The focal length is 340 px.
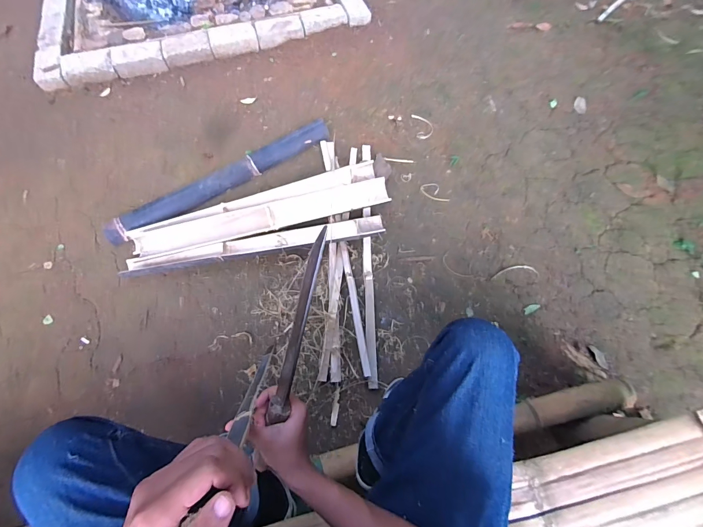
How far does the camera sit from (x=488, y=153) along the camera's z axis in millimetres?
1378

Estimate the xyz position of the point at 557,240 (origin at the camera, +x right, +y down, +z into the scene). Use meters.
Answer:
(0.757, -0.084, 1.252)

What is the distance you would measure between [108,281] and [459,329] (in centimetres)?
123.5

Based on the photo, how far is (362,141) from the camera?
1.40 meters

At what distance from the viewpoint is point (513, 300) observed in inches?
45.28

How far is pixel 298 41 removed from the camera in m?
1.62

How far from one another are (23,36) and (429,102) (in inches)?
79.27

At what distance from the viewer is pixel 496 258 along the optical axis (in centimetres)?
122.4

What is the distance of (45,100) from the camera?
5.064ft

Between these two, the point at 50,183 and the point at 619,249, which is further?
the point at 50,183

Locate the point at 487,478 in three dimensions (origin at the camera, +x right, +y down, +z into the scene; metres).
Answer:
(0.174, 0.275, 0.435)

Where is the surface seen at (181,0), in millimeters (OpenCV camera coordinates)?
(-942, -1459, 1888)

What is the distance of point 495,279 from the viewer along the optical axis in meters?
1.18

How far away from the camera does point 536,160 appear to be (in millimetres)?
1395

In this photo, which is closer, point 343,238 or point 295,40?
point 343,238

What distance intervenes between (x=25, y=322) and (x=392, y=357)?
124.4 centimetres

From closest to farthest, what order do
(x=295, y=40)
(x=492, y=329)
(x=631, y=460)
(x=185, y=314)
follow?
(x=492, y=329)
(x=631, y=460)
(x=185, y=314)
(x=295, y=40)

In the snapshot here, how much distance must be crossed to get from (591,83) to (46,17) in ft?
8.51

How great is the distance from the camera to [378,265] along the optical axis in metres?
1.19

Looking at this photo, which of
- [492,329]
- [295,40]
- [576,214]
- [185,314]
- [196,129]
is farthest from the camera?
[295,40]

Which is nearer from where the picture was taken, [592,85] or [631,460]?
[631,460]

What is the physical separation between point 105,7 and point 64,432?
2.16m

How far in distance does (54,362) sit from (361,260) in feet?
3.43
